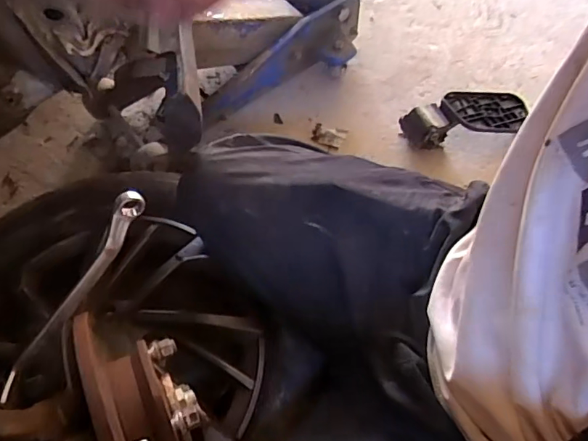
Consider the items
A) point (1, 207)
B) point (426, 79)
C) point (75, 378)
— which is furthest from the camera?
point (426, 79)

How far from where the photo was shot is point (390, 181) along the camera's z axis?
1.870 feet

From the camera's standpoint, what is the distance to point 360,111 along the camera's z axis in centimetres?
104.6

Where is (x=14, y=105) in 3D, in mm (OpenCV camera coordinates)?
(-354, -146, 615)

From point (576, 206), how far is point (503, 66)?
0.898 m

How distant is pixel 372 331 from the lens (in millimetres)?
518

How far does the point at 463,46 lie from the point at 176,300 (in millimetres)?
879

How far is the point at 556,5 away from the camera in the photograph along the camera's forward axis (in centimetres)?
116.1

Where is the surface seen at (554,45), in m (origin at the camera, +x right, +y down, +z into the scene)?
(0.599, -0.402, 1.114)

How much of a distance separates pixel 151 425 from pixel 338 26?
845mm

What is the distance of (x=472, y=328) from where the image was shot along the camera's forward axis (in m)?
0.413

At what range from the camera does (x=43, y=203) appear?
2.422 feet

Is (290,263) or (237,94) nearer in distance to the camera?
(290,263)

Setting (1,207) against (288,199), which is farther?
(1,207)

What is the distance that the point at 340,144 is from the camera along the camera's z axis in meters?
0.997

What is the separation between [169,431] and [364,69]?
0.887 m

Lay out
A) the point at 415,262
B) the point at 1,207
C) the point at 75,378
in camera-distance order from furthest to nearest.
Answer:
the point at 1,207
the point at 415,262
the point at 75,378

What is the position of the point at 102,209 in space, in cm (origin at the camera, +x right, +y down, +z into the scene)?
(-29.0, -1.6, 73.6)

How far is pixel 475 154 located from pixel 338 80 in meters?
0.330

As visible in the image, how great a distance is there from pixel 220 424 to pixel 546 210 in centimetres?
46.7

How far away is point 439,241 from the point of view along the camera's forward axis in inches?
20.54

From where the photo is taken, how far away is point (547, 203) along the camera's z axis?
31.7 centimetres

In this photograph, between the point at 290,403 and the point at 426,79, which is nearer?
the point at 290,403
